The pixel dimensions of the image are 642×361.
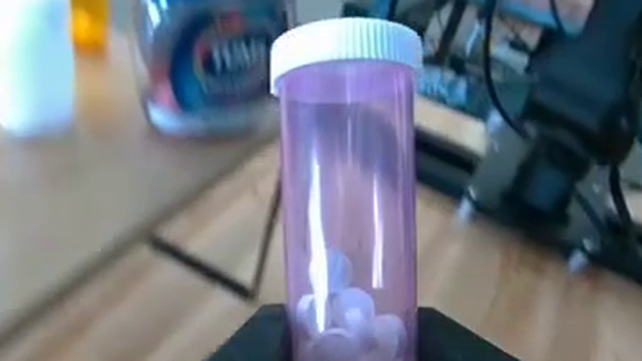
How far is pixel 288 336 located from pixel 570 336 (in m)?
0.411

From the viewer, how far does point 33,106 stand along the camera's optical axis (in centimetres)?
24.5

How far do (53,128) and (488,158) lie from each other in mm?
438

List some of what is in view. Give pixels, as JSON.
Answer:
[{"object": "pink see-through vial", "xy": [346, 214]}]

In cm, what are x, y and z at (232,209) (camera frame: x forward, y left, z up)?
(48.1, 7.3, -2.4)

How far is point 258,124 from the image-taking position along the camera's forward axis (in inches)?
11.65

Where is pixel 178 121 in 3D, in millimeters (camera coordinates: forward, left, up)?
(265, 64, 27)

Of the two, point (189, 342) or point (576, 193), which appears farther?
point (576, 193)

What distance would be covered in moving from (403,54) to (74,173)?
6.82 inches

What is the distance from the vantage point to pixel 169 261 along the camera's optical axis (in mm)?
416

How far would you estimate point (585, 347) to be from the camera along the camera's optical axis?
43.6cm

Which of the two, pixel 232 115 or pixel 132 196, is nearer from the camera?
pixel 132 196

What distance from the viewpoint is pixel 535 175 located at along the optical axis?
0.528m

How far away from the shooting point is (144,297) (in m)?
0.383

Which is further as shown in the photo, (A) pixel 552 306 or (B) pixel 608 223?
(B) pixel 608 223

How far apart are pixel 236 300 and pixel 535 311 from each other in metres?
0.237

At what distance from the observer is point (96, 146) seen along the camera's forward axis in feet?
0.830

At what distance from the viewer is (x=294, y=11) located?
275mm
